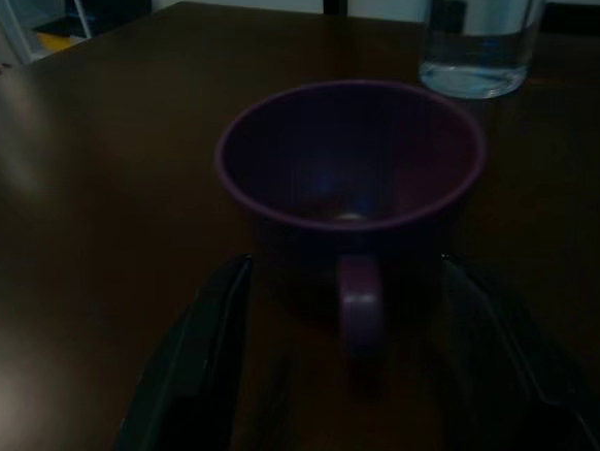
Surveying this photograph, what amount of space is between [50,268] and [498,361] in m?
0.197

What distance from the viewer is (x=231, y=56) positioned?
38.6 cm

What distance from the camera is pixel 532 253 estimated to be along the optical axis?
7.36 inches

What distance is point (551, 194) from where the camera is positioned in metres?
0.216

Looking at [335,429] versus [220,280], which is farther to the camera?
[335,429]

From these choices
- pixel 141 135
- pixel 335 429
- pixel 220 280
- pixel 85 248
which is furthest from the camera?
pixel 141 135

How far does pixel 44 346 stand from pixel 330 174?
0.139m

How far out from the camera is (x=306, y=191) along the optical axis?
194 millimetres

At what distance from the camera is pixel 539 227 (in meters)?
0.199

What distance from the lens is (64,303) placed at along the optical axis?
0.182m

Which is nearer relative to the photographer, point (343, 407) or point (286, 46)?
point (343, 407)

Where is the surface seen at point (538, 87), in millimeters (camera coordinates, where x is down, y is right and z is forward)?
(-102, 176, 304)

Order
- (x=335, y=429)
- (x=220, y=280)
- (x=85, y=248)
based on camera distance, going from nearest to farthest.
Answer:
(x=220, y=280) < (x=335, y=429) < (x=85, y=248)

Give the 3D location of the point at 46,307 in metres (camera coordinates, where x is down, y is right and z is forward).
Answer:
(0.035, -0.109, 0.181)

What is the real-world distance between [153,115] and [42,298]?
0.558 feet

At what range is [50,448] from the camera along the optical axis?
0.139 metres

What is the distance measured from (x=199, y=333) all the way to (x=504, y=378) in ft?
0.180

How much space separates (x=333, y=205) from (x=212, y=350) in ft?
0.436

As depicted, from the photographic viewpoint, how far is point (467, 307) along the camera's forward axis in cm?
9.3

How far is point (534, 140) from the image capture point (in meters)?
0.254

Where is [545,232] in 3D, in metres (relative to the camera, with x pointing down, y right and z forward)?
(0.003, 0.116, 0.196)

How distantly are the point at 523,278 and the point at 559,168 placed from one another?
9.2cm

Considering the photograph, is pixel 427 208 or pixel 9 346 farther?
pixel 9 346
